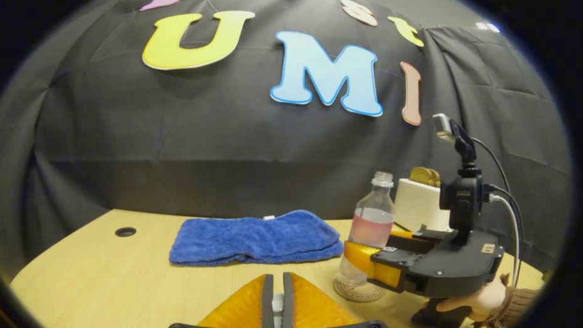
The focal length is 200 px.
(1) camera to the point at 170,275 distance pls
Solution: I'd estimate 23.7 cm.
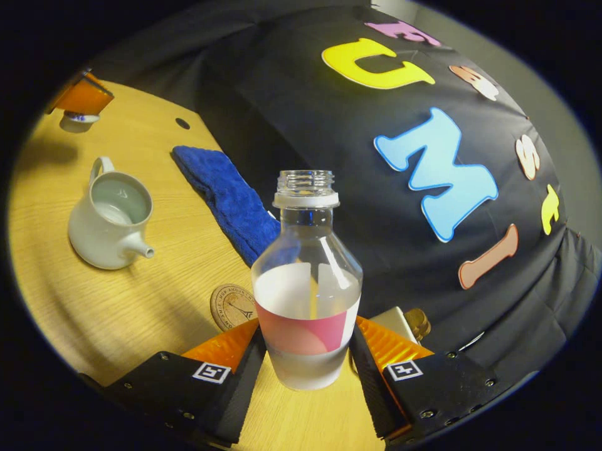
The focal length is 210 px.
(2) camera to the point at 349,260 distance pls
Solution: I'd estimate 9.5 cm.
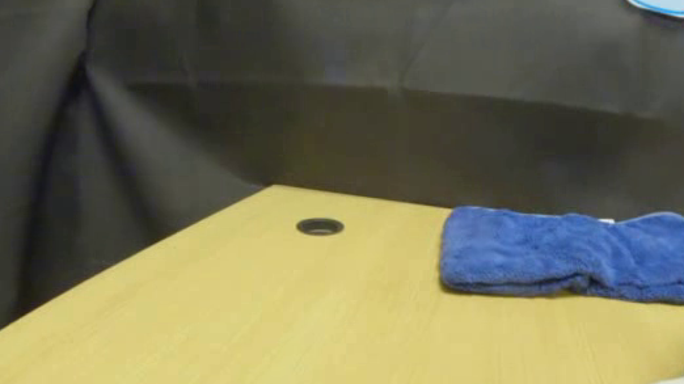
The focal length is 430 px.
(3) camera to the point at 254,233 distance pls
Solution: I'd estimate 50.2 cm.
